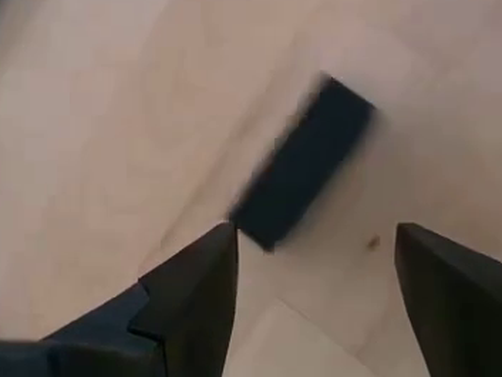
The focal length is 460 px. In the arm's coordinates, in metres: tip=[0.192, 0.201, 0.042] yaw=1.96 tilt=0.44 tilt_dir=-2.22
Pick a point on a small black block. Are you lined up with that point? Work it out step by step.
Small black block: at (303, 164)
Where the gripper would land: (342, 231)
Error right in the image ≈ -0.010 m
Error up in the image ≈ 0.023 m
Image right, in the arm's axes = (cos(yaw), sin(yaw)) = (cos(1.96), sin(1.96)) = (-0.379, 0.925)
Image up, in the arm's axes = (-sin(yaw), cos(yaw)) = (-0.925, -0.379)
Move = error right * image right + error up * image up = -0.010 * (-0.379, 0.925) + 0.023 * (-0.925, -0.379) = (-0.017, -0.018) m
Target = tip + move = (0.192, 0.201) + (-0.017, -0.018) = (0.175, 0.183) m
Distance to move = sqrt((-0.017)^2 + (-0.018)^2) = 0.025 m
Lined up (within 0.02 m)? 0.025 >= 0.02, so no
